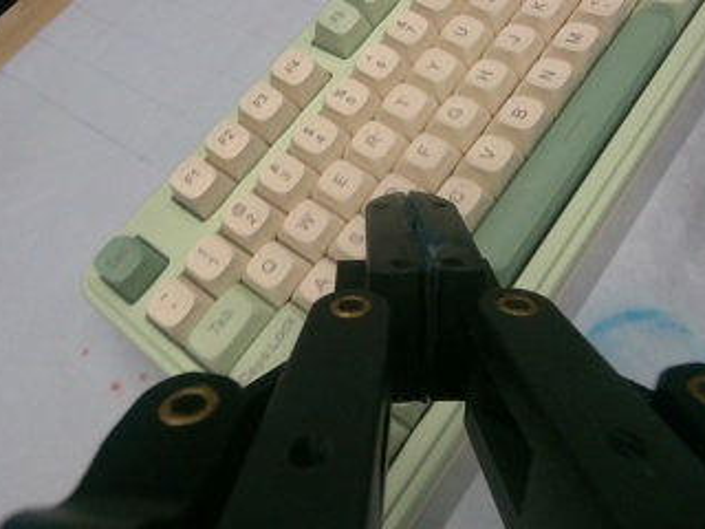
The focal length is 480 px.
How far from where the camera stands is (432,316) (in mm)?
88

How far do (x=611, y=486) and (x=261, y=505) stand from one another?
0.110ft

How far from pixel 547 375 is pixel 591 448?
1.2 centimetres

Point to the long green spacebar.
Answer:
(565, 137)

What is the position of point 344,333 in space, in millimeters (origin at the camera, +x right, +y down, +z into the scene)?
(-1, 10, 71)

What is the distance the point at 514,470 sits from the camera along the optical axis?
0.227ft

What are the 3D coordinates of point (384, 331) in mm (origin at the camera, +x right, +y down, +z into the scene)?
(5, 10, 72)

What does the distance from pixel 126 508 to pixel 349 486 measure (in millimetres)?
21

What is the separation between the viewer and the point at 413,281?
0.286ft

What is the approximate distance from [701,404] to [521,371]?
0.072ft

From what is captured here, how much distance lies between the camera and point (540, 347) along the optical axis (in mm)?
66

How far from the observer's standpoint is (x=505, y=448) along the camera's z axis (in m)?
0.072

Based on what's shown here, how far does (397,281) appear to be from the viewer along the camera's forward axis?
0.286 ft

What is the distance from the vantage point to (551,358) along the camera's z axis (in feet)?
0.209

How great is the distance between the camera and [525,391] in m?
0.060
